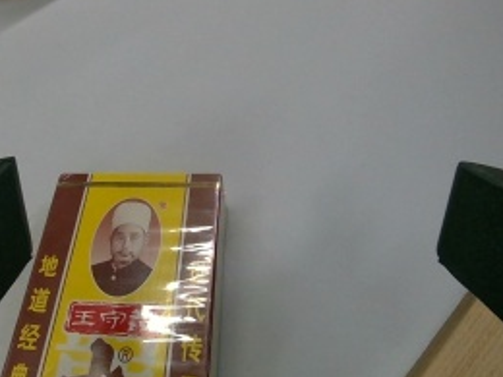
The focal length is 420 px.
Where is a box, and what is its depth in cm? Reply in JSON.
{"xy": [113, 348], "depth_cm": 11.6}
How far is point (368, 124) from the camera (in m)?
0.176
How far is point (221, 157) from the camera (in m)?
0.176
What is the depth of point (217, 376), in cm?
12.9
